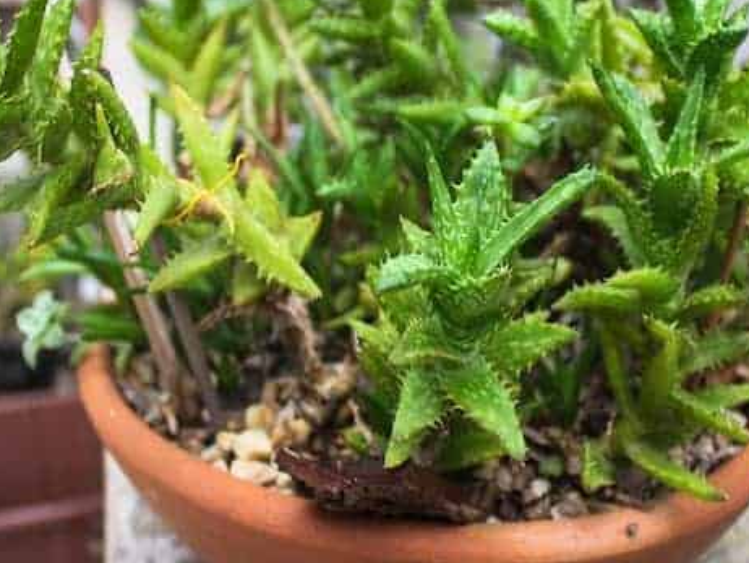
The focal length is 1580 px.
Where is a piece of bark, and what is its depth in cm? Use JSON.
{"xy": [381, 489], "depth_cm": 54.7}
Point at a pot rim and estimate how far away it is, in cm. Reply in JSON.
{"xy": [423, 539], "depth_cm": 55.4}
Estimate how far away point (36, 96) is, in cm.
52.1
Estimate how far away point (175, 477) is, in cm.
59.2
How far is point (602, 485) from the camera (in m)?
0.596
